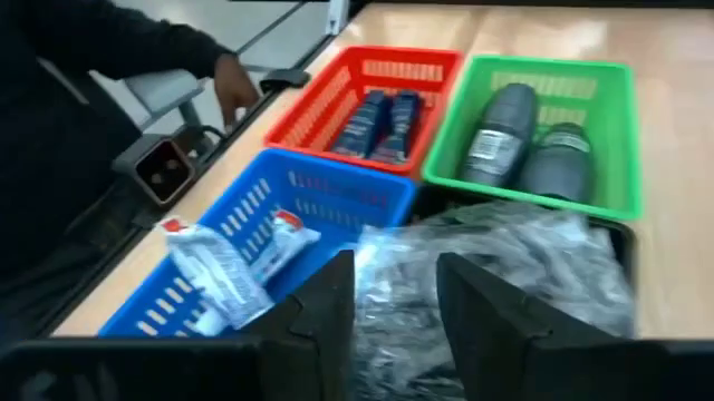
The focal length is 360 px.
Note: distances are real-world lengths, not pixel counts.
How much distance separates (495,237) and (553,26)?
1.283ft

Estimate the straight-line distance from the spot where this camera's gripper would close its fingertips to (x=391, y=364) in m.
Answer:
0.061

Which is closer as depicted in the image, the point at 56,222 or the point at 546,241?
the point at 546,241

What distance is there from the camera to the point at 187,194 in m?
0.321

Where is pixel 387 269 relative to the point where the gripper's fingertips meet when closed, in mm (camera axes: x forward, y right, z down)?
(59, 2, 13)

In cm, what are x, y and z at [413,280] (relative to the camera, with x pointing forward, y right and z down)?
(16.0, 2.4, 3.5)

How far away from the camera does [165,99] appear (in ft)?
2.079

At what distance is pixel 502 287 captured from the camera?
0.247 ft

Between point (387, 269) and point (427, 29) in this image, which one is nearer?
point (387, 269)

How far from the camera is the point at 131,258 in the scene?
0.280 meters

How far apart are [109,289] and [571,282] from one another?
29.6 centimetres

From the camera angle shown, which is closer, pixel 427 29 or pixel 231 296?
pixel 231 296

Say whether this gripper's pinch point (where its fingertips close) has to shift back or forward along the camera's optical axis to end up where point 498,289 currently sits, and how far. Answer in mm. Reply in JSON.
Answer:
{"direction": "back", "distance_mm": 34}

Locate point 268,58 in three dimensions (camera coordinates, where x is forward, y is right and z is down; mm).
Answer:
(2301, -587, -915)

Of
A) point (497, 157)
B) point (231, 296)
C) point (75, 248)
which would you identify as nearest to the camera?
point (231, 296)

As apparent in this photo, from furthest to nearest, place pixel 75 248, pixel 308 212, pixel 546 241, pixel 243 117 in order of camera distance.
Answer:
pixel 75 248
pixel 243 117
pixel 308 212
pixel 546 241

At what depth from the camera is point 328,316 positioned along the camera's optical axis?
6.7 centimetres

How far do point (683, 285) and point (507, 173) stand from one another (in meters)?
0.118

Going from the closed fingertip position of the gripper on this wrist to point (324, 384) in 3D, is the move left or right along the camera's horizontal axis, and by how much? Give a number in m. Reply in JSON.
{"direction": "left", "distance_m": 0.017}

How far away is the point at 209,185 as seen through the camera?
325 mm

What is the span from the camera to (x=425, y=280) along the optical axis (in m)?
0.158

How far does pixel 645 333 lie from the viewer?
0.193 metres

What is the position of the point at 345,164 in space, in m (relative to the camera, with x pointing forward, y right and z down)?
(0.232, -0.009, -0.024)

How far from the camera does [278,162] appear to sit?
252 millimetres

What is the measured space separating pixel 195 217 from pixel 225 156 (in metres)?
0.076

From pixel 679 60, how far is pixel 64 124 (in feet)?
2.581

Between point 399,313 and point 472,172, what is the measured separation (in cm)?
13.5
